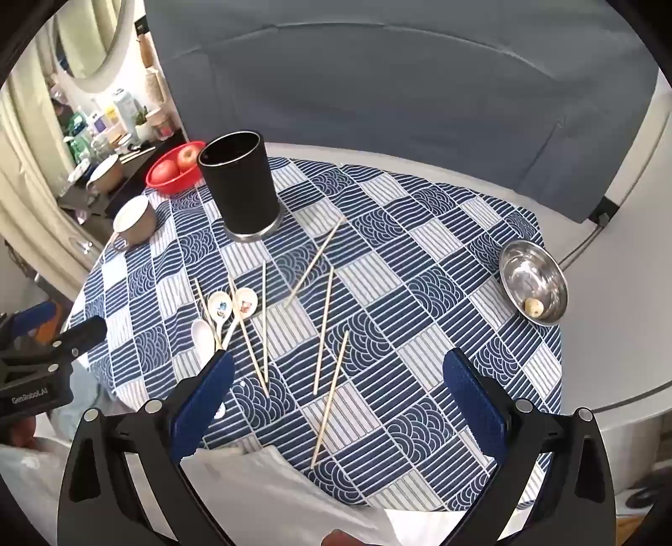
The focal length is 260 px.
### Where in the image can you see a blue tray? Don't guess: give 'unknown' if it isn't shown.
unknown

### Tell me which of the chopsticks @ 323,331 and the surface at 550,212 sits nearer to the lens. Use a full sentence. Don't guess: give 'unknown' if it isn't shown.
Comparing how far the chopsticks @ 323,331 and the surface at 550,212 are from the camera, the nearer is the chopsticks @ 323,331.

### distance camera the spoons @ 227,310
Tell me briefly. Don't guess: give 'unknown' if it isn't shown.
From the lens, the spoons @ 227,310 are about 36.7 centimetres away.

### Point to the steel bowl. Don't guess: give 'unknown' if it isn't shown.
533,281

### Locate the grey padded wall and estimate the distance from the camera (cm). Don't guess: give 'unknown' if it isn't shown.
399,84, 38.1 centimetres

